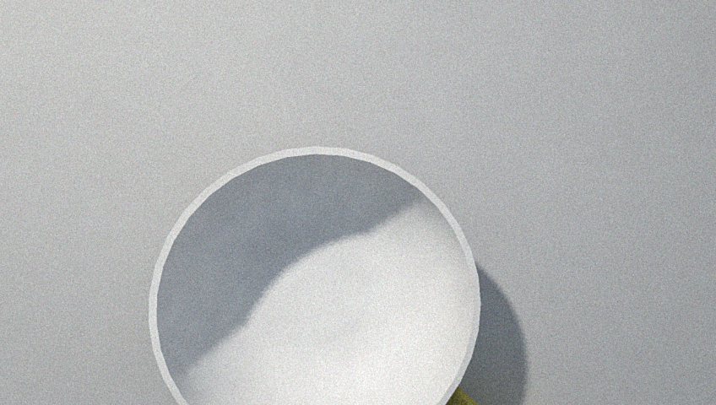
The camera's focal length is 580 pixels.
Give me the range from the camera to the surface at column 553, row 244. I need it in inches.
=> 11.3 inches.
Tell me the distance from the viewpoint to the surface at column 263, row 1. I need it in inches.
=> 10.3 inches.
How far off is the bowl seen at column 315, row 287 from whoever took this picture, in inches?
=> 10.7 inches.
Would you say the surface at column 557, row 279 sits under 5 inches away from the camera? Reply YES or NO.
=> NO.
